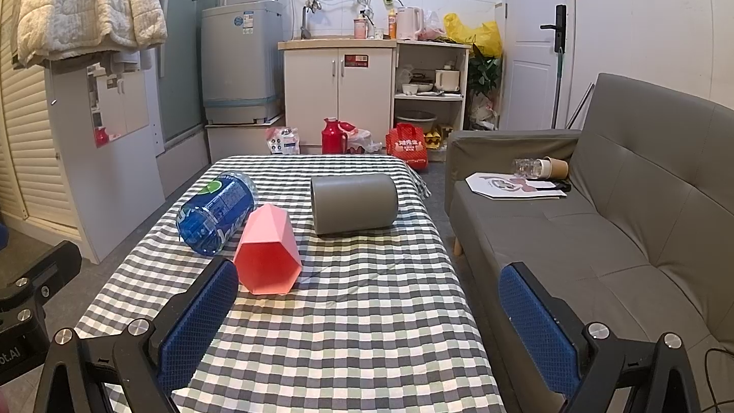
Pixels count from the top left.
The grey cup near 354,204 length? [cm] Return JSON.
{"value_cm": 10.1}

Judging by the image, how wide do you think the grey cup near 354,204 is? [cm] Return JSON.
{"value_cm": 7.0}

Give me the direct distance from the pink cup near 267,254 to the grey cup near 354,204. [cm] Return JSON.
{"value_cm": 12.6}

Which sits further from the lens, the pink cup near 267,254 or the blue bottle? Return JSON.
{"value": "blue bottle"}

